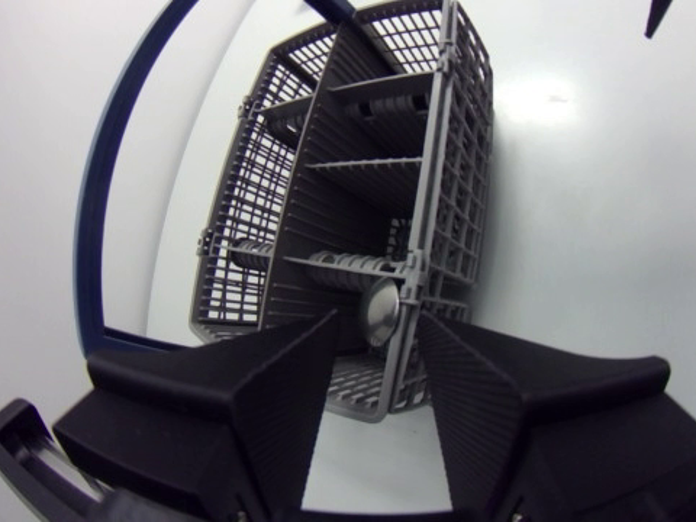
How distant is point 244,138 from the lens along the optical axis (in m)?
0.21

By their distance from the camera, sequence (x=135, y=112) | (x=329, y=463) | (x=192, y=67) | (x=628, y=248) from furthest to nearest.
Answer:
(x=192, y=67)
(x=135, y=112)
(x=329, y=463)
(x=628, y=248)

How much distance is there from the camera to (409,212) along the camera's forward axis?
0.709ft

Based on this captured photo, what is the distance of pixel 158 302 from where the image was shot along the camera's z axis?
49.3 cm

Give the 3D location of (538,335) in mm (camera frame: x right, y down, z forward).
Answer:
(122, 51, 185)

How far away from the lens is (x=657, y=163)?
14.5 cm

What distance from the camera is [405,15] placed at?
0.16 meters

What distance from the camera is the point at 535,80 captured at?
206mm

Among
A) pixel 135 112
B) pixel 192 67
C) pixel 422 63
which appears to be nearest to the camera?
pixel 422 63

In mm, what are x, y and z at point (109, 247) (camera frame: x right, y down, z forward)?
(-415, -14, 461)

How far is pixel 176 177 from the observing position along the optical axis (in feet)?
1.82

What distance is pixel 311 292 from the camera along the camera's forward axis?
18.3 centimetres

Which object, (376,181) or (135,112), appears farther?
(135,112)

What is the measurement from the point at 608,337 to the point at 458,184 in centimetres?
14.1

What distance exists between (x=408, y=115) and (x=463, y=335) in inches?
5.58

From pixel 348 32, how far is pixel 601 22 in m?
0.24

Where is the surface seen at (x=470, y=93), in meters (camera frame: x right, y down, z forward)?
(0.067, -0.093, 0.157)

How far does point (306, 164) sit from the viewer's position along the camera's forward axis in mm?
169

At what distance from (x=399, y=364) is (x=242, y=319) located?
146mm

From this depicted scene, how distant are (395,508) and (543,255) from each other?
231 millimetres

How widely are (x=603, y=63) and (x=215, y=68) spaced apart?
687 mm

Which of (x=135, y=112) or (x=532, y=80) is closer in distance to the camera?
(x=532, y=80)

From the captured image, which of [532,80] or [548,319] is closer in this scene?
[548,319]
